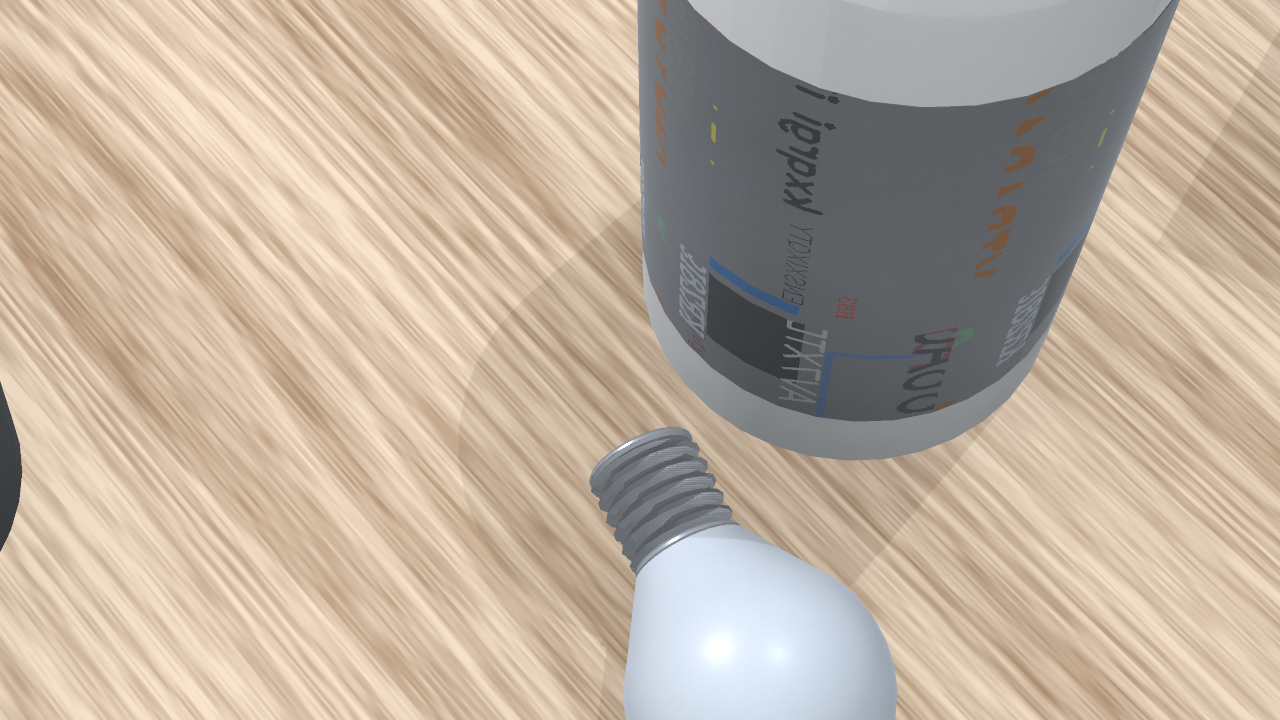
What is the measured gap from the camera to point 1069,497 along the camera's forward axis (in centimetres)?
30.3

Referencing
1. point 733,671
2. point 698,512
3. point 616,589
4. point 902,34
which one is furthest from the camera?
point 616,589

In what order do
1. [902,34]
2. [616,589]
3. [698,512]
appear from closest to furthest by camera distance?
[902,34]
[698,512]
[616,589]

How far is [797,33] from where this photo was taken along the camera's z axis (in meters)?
0.212

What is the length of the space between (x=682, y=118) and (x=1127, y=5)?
5.9 cm

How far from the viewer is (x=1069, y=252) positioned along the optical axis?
0.271 meters

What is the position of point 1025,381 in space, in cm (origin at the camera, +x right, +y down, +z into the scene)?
(6.1, 0.3, 31.2)

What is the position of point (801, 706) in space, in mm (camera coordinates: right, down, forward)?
(21, 44, 253)

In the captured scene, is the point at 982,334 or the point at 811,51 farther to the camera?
the point at 982,334

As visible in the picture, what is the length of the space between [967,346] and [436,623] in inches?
3.49

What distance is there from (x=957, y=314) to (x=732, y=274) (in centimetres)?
3.1

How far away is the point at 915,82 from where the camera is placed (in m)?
0.213

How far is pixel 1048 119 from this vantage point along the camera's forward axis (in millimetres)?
224

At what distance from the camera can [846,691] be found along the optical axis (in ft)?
0.840

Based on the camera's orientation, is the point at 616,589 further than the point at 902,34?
Yes

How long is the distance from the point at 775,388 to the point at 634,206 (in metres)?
0.052

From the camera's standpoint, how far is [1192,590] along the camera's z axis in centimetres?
29.7

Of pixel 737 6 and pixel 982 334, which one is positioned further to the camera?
pixel 982 334

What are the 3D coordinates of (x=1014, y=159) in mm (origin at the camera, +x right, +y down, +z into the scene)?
(43, -23, 230)

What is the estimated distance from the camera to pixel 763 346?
11.01 inches

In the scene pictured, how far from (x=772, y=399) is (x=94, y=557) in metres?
0.106

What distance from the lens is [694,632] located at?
259mm
